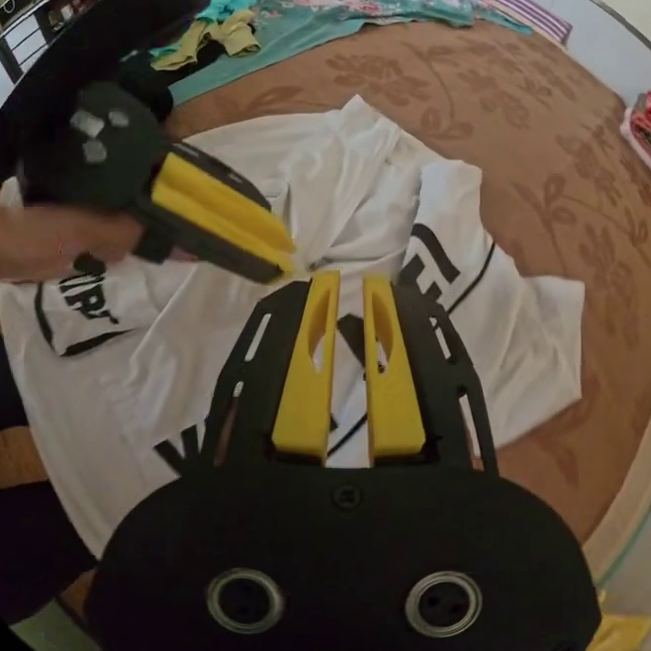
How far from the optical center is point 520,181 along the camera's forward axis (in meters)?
0.414

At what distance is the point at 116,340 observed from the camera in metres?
0.317

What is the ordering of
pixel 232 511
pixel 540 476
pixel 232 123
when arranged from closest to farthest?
1. pixel 232 511
2. pixel 540 476
3. pixel 232 123

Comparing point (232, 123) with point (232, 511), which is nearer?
point (232, 511)

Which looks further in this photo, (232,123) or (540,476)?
(232,123)

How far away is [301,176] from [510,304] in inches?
13.81

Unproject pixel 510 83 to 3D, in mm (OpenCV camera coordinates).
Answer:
(557, -704, 501)

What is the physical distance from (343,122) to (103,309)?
18.95 inches

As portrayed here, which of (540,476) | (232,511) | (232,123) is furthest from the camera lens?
(232,123)

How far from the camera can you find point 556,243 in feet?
1.275

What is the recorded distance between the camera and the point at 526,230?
1.281 ft

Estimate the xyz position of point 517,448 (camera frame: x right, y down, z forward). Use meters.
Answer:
(0.257, 0.180, 0.310)

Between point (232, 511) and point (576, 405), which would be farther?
point (576, 405)

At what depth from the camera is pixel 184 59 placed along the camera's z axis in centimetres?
42.2

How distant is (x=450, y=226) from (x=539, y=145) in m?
0.439

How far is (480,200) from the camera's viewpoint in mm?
399

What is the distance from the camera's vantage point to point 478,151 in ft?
1.395

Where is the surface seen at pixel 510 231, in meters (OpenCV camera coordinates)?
(0.315, -0.151, 0.387)

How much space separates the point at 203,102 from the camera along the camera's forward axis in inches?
16.75

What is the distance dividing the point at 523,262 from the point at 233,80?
70.3 cm

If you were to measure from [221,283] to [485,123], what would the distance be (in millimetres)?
643

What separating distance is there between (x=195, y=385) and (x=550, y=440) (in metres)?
0.493

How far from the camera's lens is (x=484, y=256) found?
347mm
